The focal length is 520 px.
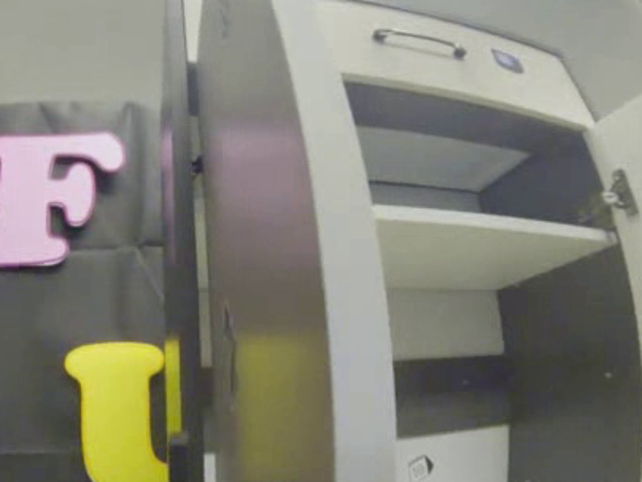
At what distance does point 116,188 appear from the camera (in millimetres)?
509

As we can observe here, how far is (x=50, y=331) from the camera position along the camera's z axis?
16.86 inches

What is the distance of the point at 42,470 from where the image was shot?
36.8 cm

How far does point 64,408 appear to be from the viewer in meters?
0.406

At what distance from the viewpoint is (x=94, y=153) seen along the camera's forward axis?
506 mm

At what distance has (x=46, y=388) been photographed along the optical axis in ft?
1.335

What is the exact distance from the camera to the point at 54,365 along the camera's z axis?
419mm
